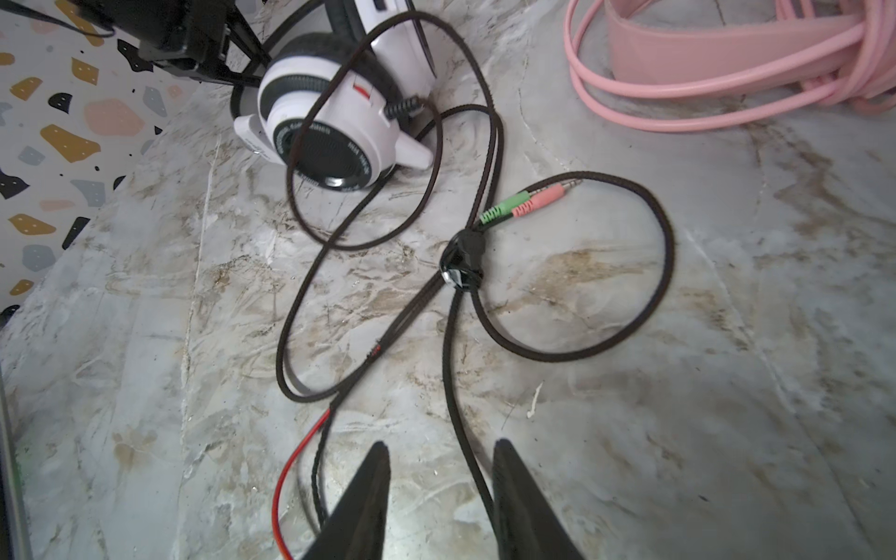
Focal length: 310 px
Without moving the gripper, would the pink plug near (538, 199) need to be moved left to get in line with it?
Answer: yes
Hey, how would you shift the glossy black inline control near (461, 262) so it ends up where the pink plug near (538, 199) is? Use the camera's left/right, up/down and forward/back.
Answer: right by 5.0 centimetres / up by 3.8 centimetres / forward by 0.6 centimetres
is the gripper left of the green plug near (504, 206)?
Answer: yes
